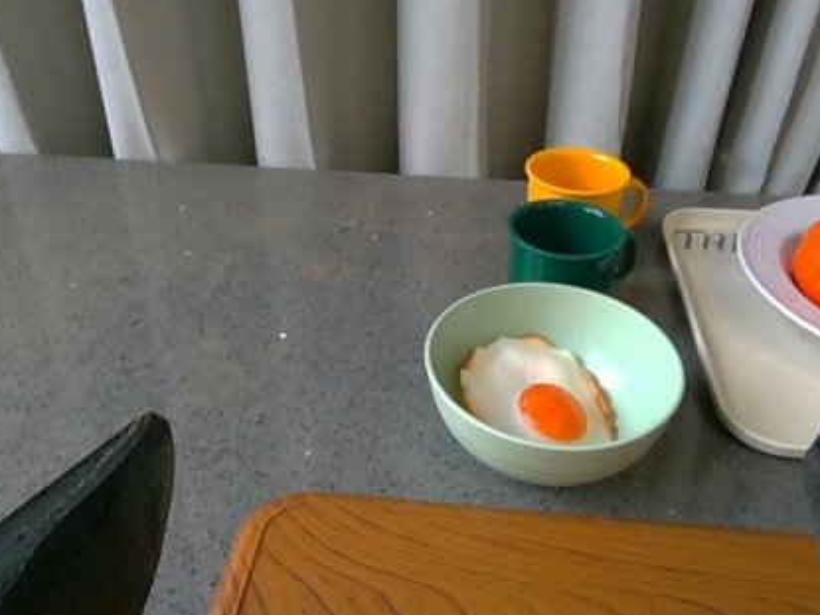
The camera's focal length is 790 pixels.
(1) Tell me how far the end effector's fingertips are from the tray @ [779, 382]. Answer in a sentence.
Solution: The gap between the jaw tips and the tray @ [779, 382] is about 16.9in.
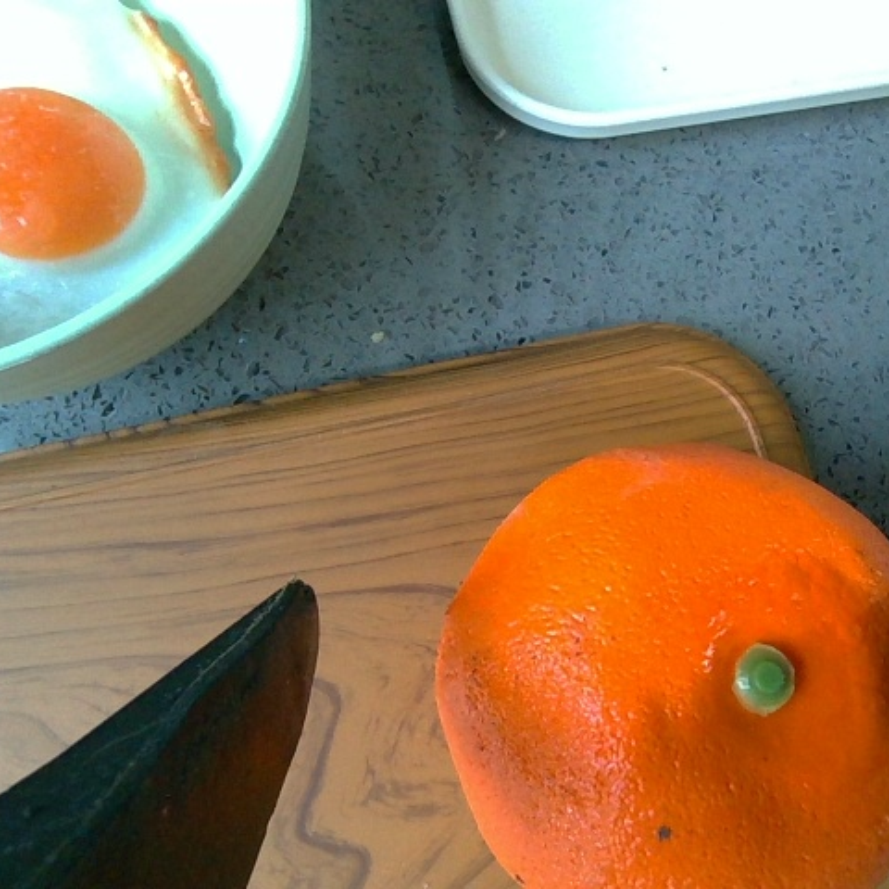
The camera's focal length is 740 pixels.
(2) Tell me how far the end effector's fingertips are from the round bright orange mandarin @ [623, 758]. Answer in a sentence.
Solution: The gap between the jaw tips and the round bright orange mandarin @ [623, 758] is about 0.8in.
